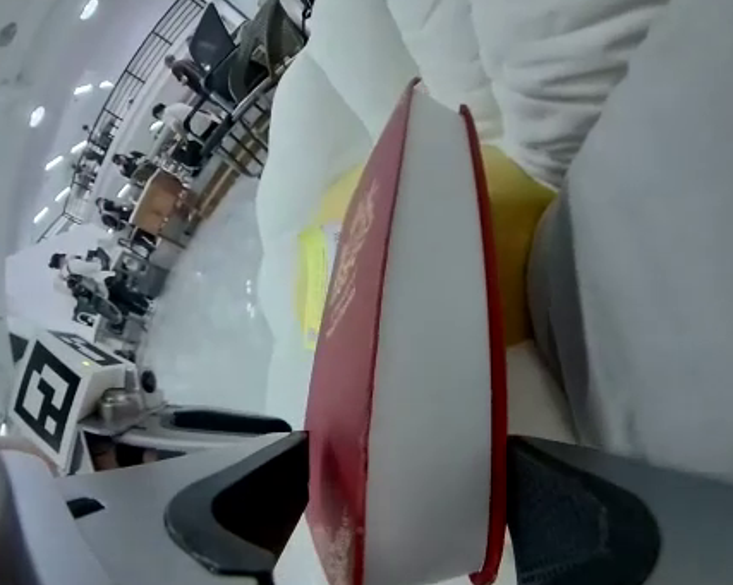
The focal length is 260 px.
Question: Figure out whether the spot at <199, 220> or the book located at <412, 367> is nearer the camera.
Answer: The book located at <412, 367>.

Question: Figure out whether the spot at <424, 512> or the spot at <545, 155> is nearer the camera.
Answer: The spot at <424, 512>.

Question: Figure out whether the spot at <158, 359> or the spot at <306, 119> is nearer the camera.
Answer: The spot at <306, 119>.

Question: Taking depth into account, what's the distance between the spot at <306, 119> and the book located at <412, 367>?
Answer: 54 cm.

Question: Find the distance between the spot at <315, 124> and the camera.
Answer: 45 cm.

